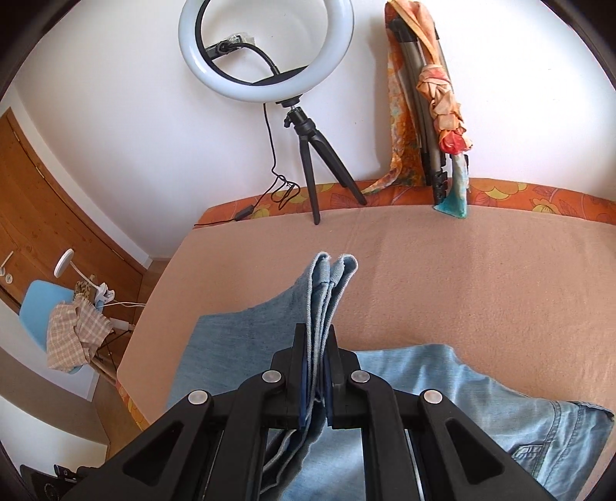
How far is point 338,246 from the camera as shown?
37.6cm

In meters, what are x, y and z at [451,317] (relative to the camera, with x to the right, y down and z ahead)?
(0.169, 0.062, 0.245)

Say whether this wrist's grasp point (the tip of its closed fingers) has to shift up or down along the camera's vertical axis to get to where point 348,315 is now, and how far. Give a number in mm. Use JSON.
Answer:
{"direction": "down", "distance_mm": 28}

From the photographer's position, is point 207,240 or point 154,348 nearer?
point 154,348

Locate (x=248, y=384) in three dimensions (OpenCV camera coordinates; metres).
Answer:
(-0.020, 0.039, 0.070)

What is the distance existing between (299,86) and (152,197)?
0.761 meters

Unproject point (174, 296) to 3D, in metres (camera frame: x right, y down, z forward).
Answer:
(-0.324, 0.075, 0.503)

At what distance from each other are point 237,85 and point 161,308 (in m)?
0.509

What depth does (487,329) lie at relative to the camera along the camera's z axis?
0.215 m

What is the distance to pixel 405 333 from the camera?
0.854 ft

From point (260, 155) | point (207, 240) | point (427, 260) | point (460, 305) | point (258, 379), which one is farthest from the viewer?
point (207, 240)

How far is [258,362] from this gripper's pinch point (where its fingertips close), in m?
0.138

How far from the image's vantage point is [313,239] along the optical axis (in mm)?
407

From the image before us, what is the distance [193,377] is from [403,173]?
47.8 cm

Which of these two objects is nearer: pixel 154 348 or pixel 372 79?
pixel 372 79

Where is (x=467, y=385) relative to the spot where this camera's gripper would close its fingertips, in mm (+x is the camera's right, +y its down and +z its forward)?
(155, 82, 48)

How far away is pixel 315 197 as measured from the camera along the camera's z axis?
39.4 cm

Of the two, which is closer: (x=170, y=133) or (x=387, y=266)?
(x=387, y=266)

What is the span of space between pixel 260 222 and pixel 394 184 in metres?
0.287

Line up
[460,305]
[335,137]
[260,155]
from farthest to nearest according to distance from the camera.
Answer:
1. [260,155]
2. [335,137]
3. [460,305]

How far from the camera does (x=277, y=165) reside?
18.47 inches

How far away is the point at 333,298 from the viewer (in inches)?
4.35

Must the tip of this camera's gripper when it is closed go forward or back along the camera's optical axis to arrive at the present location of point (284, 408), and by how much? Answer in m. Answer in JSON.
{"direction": "back", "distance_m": 0.065}

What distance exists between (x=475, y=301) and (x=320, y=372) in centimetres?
24.8

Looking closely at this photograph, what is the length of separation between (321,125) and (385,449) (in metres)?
0.440

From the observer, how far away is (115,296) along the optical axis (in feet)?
4.028

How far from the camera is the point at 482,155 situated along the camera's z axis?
0.988 ft
